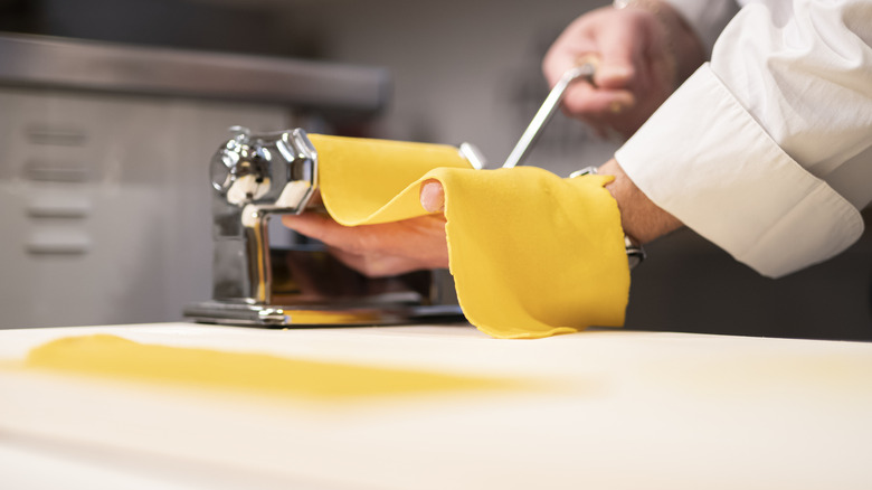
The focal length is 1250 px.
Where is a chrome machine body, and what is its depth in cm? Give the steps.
Location: (299, 262)
Edge pixels: (211, 181), (406, 322)
Span in pixels = sqrt((406 - 211)**2 + (322 - 181)**2) = 241 px
True span ~ 18.0 cm
Depth = focal length * true span / span in pixels = 1250 * 18.0 / 241 = 93.4 cm
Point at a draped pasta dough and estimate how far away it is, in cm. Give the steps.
Location: (495, 233)
Edge pixels: (310, 137), (627, 295)
Span in pixels = sqrt((627 - 310)**2 + (295 - 137)**2) = 354 px
True span ~ 23.6 cm
Depth = focal length * true span / span in pixels = 1250 * 23.6 / 354 = 83.3 cm
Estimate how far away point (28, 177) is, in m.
1.270
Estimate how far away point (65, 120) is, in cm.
128.7
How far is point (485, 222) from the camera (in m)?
0.808
